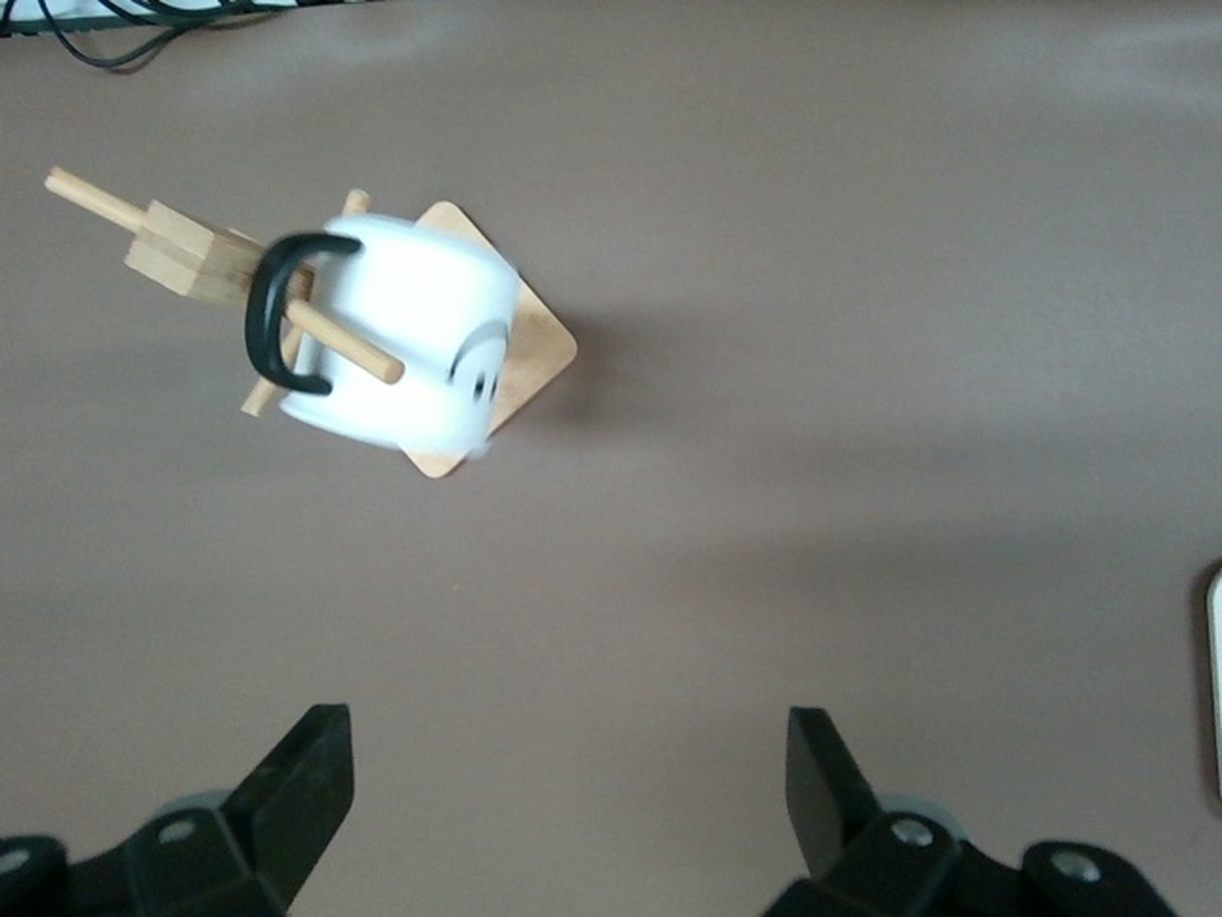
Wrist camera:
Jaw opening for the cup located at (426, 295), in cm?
10.8
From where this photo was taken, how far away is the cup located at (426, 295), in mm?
303
